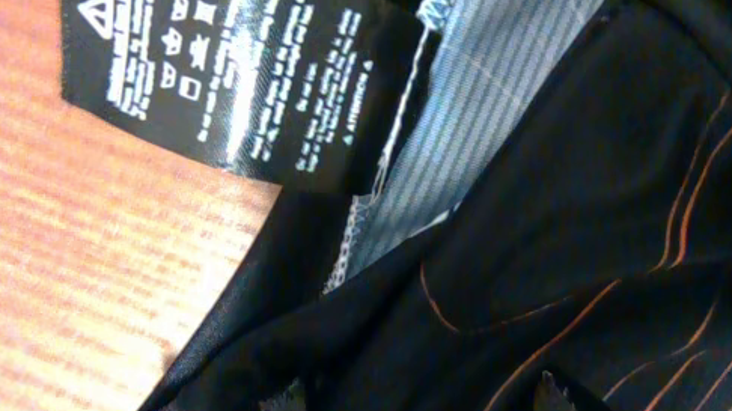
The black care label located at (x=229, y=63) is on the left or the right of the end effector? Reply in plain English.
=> The lateral correction needed for the black care label located at (x=229, y=63) is to the left.
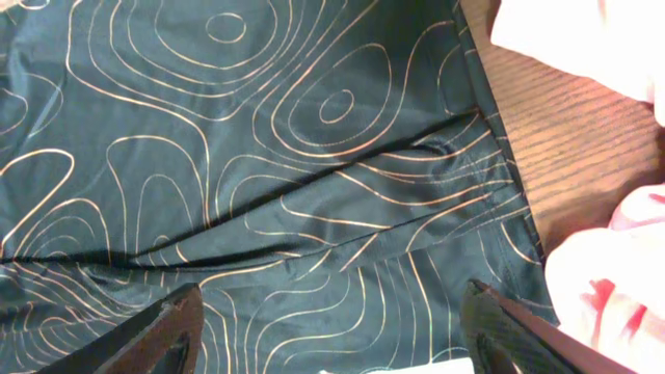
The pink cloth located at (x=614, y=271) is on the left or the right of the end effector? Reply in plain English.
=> The lateral correction needed for the pink cloth located at (x=614, y=271) is to the right.
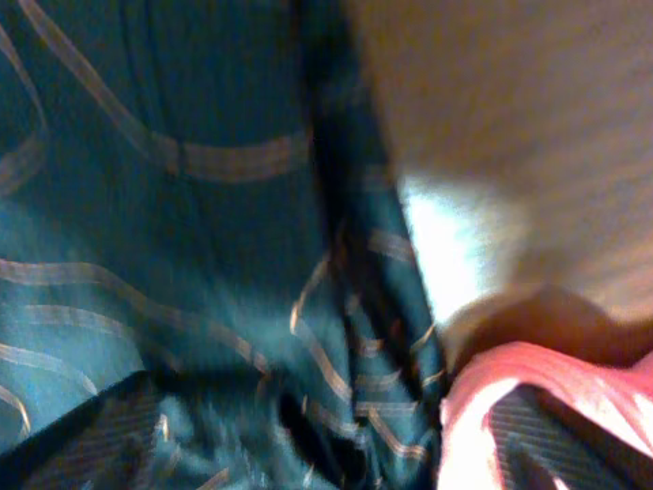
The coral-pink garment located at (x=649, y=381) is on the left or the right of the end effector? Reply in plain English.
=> The lateral correction needed for the coral-pink garment located at (x=649, y=381) is to the right.
